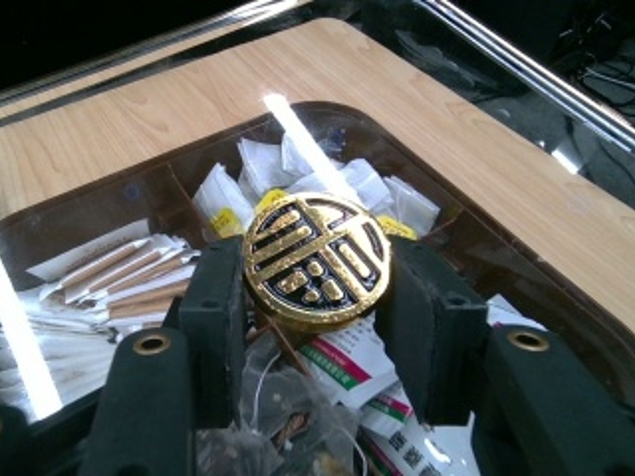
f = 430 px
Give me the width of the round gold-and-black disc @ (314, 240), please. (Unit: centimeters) 3.1cm
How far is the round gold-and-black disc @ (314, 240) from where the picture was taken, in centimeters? 9.5cm
